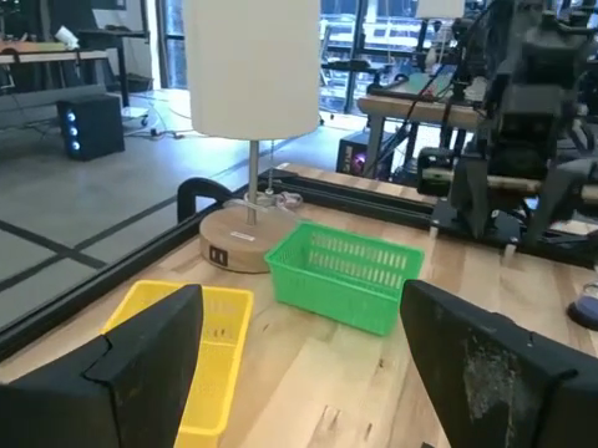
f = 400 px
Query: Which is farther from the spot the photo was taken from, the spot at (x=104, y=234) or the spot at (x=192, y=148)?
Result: the spot at (x=192, y=148)
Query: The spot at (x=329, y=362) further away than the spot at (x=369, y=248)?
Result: no
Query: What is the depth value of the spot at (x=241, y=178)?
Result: about 321.2 cm
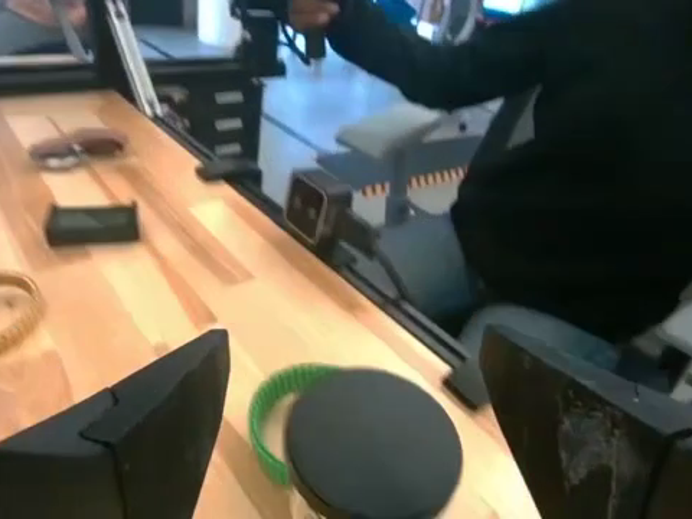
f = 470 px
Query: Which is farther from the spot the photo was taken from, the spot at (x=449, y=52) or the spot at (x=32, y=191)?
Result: the spot at (x=449, y=52)
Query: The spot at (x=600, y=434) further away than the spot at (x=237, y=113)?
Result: no
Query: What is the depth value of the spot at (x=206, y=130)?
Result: about 71.7 cm
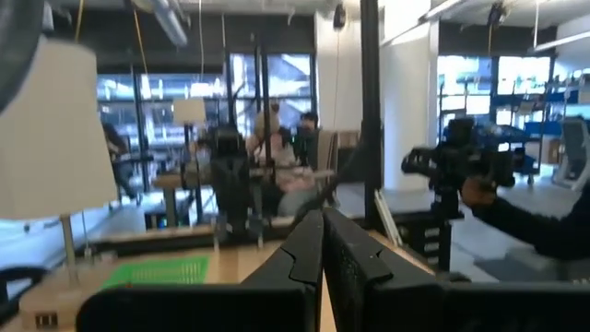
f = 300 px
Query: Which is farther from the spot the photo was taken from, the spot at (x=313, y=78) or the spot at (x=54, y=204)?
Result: the spot at (x=313, y=78)
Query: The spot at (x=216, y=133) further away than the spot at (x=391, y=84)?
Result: no
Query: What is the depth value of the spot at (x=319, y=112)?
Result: about 423.5 cm
